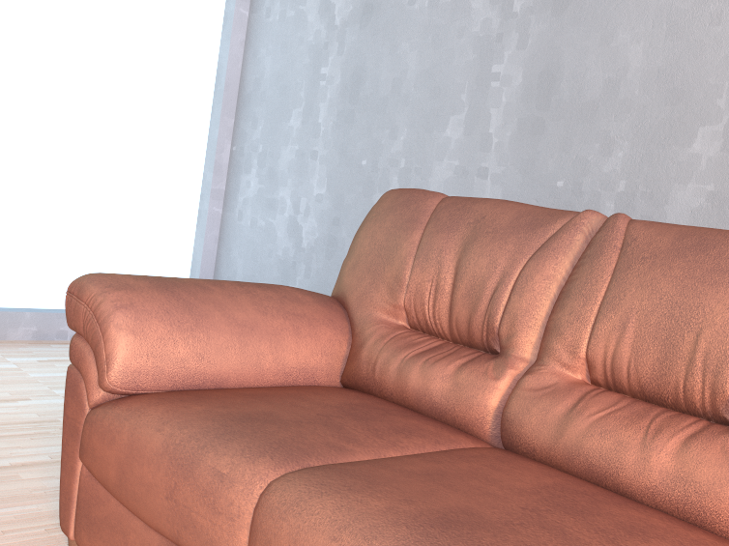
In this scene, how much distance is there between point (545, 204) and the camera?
3.12 meters

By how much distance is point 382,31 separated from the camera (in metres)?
3.80

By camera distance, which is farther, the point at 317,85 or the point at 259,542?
the point at 317,85

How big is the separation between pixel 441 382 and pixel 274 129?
107 inches

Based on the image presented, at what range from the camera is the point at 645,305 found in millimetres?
1679

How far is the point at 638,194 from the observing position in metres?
2.85

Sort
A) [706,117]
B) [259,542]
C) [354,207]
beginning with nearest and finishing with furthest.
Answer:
[259,542] → [706,117] → [354,207]

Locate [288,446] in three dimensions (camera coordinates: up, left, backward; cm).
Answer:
(-31, 14, -153)

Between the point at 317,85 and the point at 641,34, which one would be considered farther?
the point at 317,85

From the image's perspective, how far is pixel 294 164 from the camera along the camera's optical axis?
4.22 meters

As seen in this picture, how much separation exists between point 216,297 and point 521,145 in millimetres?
1589

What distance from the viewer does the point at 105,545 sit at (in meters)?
1.77

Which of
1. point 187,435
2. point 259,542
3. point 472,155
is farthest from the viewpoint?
point 472,155

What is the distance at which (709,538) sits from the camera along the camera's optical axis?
1.40 metres

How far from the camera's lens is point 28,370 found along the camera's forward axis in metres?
3.51

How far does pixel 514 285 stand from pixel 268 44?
2.90 m

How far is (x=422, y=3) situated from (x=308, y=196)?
1.04m

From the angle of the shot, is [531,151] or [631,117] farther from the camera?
[531,151]

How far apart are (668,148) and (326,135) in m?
1.73

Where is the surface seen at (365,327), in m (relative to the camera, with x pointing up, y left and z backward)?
(-0.14, 0.00, -2.18)

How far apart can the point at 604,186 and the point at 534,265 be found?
3.78 feet

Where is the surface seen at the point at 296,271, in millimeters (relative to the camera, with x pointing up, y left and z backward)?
(9, 331, -4159)

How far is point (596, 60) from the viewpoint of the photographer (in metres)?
3.00
